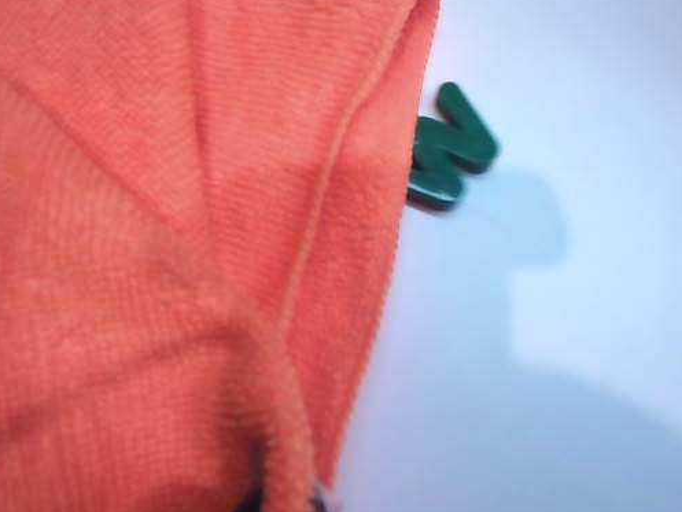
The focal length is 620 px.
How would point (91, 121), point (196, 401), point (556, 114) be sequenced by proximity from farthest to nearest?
1. point (556, 114)
2. point (91, 121)
3. point (196, 401)

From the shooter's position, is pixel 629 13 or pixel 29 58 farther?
pixel 629 13

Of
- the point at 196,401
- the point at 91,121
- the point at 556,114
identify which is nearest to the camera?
the point at 196,401

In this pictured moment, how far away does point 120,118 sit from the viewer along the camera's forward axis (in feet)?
0.457

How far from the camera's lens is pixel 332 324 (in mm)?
131

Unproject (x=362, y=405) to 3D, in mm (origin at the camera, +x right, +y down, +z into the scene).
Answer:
(5, 35, 149)

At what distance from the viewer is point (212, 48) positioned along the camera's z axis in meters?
0.148

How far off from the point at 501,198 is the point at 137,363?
95 mm

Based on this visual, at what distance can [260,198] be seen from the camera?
138mm

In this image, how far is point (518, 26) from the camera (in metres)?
0.169

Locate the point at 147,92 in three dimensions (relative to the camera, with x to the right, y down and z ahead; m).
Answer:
(-0.044, -0.037, 0.141)

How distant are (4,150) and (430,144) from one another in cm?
9.7

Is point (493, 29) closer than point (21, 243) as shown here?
No

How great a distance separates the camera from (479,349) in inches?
5.94

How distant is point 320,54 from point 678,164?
0.313ft

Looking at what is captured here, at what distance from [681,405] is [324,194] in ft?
0.317

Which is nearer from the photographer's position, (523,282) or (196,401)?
(196,401)

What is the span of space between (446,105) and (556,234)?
4.3 cm

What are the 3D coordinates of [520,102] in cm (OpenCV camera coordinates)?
(4.8, -4.1, 16.4)

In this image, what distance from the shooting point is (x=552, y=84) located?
0.541ft

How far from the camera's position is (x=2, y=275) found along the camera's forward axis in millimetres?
125

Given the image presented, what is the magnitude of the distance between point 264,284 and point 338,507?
0.054 m

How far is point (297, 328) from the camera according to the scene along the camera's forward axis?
131 millimetres
